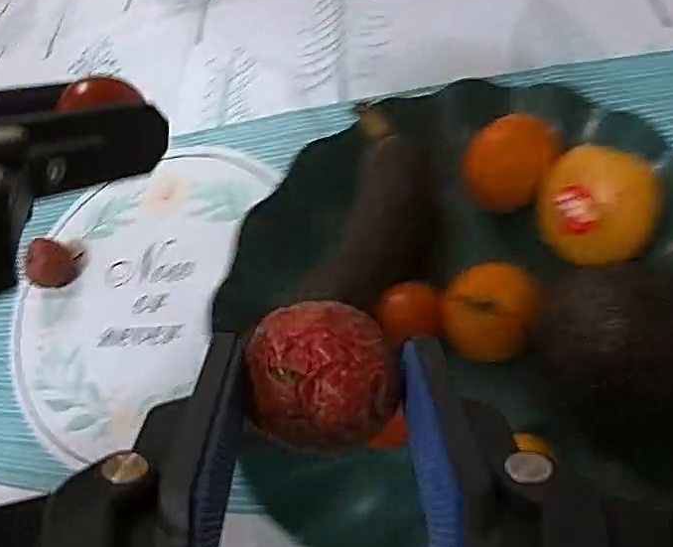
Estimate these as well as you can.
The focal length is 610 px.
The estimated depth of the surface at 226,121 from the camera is 14.3 inches.
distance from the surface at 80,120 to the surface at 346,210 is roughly 7.3 inches
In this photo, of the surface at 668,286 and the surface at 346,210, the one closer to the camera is the surface at 668,286.
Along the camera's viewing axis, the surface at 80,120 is 4.5 inches out.
